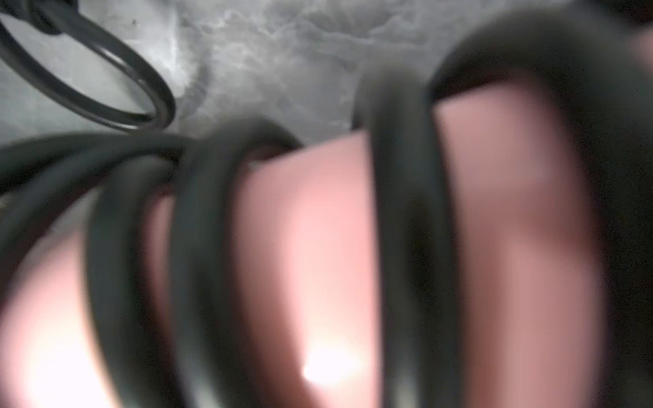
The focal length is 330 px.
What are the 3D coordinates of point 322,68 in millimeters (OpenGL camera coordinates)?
(-1, 30, -82)

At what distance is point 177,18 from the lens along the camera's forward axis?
0.09m

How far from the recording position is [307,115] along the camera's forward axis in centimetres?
8.4

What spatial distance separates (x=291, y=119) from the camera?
85 millimetres

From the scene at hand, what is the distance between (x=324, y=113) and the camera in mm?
83

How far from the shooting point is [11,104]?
103 mm

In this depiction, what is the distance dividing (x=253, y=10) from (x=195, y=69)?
0.02 meters

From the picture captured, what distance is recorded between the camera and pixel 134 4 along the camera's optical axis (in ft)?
0.29

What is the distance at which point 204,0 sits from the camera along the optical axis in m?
0.09

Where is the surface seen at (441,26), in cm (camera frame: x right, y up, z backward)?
(2.4, 3.5, -7.5)

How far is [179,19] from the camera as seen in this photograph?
8.7 centimetres

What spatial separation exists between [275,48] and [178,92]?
0.03 meters

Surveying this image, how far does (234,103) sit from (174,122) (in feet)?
0.06

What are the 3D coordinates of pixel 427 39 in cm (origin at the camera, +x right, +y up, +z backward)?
(2.2, 3.3, -7.6)

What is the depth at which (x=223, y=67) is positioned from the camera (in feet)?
0.28
